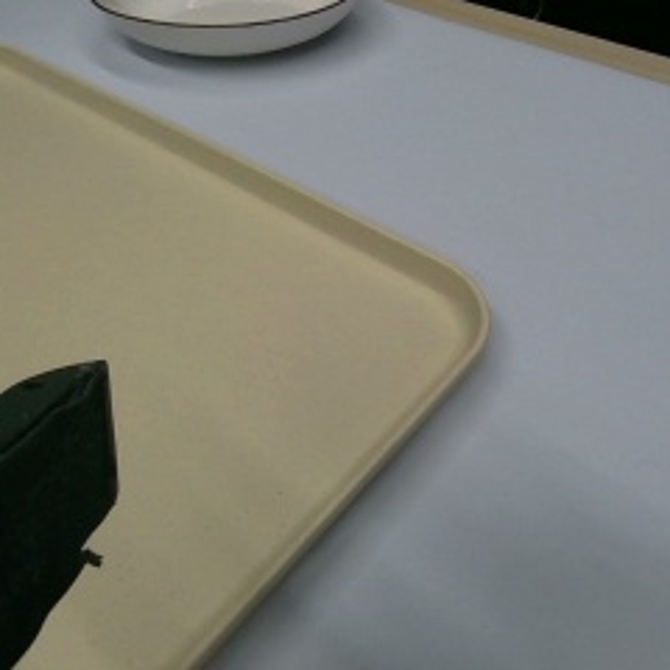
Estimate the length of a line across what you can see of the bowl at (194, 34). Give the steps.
Actual size ≈ 12.6 cm
Edges: (118, 27), (328, 27)
Size in pixels = 328 − 118 = 210 px
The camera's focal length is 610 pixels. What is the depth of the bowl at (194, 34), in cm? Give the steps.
Depth = focal length × actual size ÷ size in pixels = 610 × 12.6 ÷ 210 = 36.6 cm
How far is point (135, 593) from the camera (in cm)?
16.0
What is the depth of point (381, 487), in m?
0.184
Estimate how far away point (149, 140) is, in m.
0.308
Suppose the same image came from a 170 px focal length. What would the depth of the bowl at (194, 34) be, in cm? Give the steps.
Depth = focal length × actual size ÷ size in pixels = 170 × 12.6 ÷ 210 = 10.2 cm
